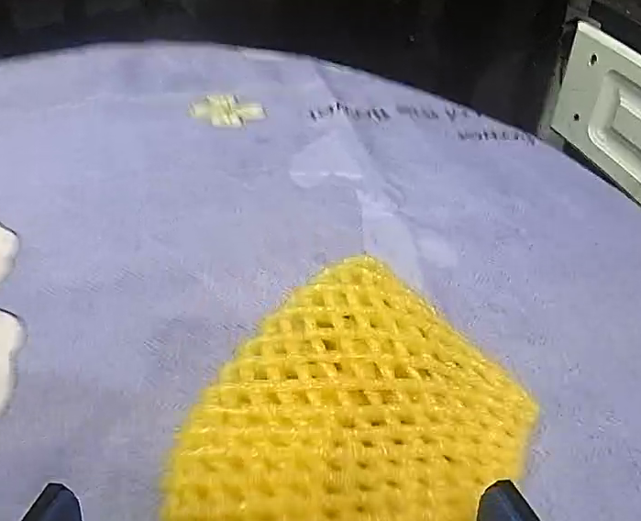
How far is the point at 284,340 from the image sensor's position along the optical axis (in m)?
0.146

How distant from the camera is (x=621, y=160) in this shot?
54.4 centimetres

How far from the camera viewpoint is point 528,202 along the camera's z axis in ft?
0.805

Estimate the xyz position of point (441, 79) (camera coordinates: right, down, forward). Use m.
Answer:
(0.290, -0.435, 1.279)

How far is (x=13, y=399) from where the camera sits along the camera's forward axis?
0.151 m

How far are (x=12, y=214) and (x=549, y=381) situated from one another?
0.222 m

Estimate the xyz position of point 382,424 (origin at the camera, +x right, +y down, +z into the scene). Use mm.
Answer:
(16, 39, 133)

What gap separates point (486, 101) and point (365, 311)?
115.3cm

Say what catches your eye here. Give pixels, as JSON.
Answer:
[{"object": "yellow foam-mesh fruit sleeve", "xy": [350, 441]}]

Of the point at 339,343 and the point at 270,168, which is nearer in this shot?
the point at 339,343

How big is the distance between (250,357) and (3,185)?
0.170m

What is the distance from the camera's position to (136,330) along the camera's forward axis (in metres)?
0.175

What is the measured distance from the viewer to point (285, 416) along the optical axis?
130 millimetres

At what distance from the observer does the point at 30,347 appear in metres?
0.167

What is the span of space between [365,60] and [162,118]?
3.533 ft

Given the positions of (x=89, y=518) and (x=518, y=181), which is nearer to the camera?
(x=89, y=518)

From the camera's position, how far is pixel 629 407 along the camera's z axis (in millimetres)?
165

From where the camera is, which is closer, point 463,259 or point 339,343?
point 339,343
